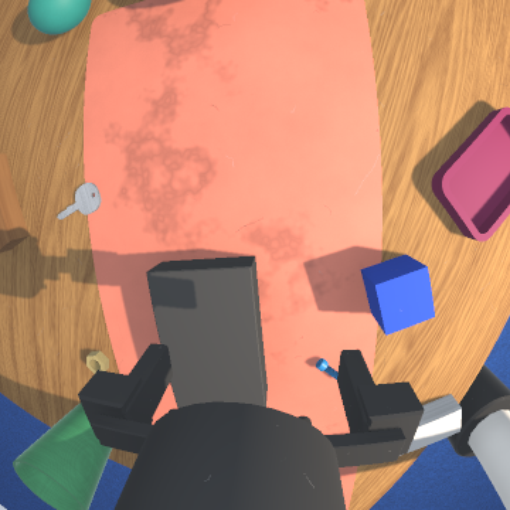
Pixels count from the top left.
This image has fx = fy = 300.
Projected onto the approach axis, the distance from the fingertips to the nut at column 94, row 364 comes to 90 mm.
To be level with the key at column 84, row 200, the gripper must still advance 97 mm.
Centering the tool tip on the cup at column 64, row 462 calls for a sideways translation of 167 mm to the left.
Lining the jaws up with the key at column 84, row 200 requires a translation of 142 mm to the left and 67 mm up.
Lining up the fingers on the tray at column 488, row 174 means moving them 176 mm to the right and 89 mm up.
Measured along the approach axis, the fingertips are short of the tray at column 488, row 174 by 96 mm.
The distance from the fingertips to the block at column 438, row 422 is 210 mm.
